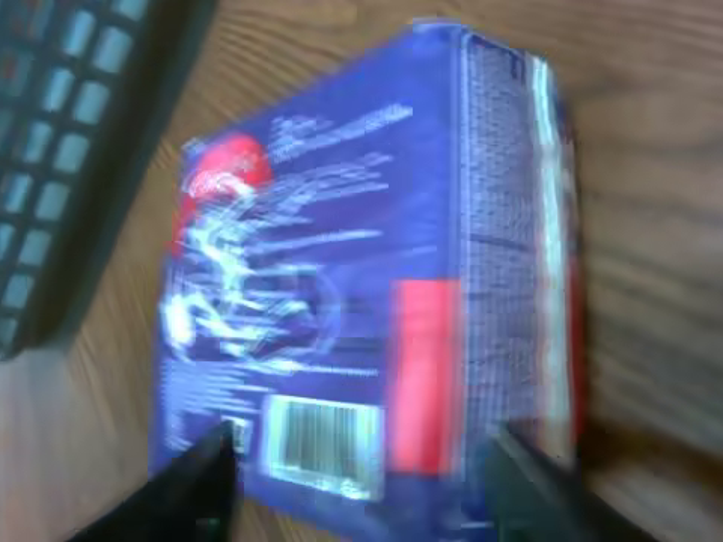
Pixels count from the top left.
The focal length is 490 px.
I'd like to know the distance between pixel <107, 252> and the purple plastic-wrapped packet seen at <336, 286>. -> About 332 mm
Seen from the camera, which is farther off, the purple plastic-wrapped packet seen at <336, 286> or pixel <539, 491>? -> The purple plastic-wrapped packet seen at <336, 286>
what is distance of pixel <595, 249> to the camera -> About 133 mm
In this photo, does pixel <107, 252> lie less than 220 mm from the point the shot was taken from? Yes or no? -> No
